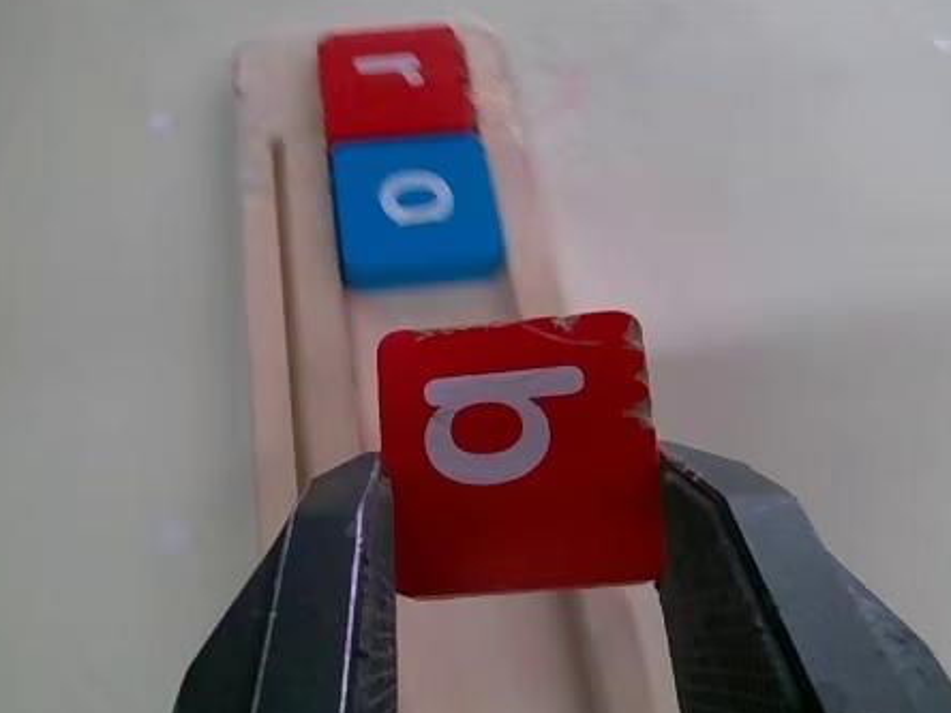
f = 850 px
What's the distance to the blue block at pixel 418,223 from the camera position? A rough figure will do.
17 centimeters
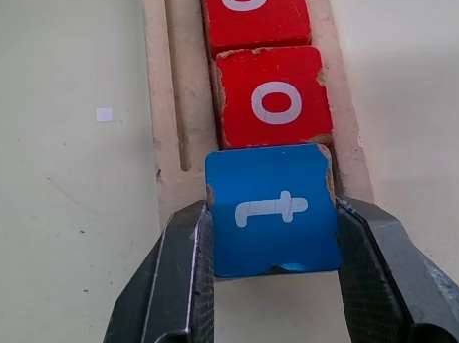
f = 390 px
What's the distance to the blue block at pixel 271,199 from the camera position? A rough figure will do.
10 centimeters
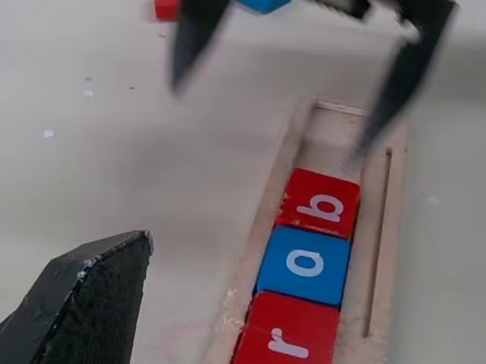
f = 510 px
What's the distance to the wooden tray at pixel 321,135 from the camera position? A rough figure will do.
25 centimeters
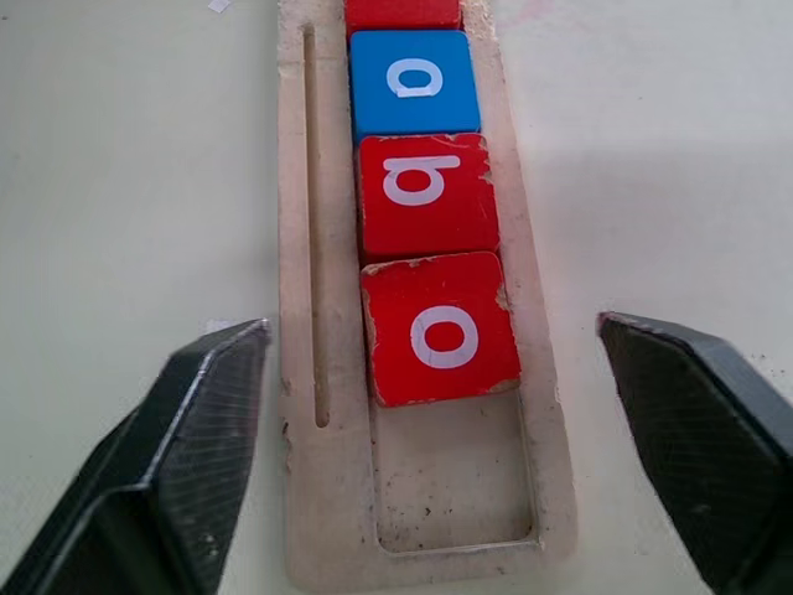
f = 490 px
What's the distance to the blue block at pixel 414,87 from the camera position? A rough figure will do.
13 centimeters
